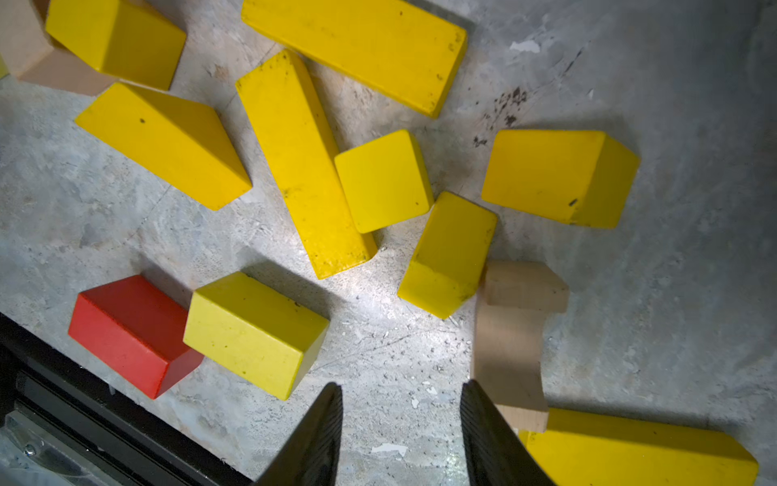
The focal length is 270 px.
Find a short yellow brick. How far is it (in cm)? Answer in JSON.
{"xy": [441, 280], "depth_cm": 10.9}
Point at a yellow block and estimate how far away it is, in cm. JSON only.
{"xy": [166, 130], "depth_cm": 11.3}
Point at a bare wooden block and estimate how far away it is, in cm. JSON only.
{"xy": [527, 290], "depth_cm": 10.2}
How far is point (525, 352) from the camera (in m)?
0.122
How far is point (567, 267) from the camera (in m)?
0.125
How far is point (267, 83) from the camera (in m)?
0.116
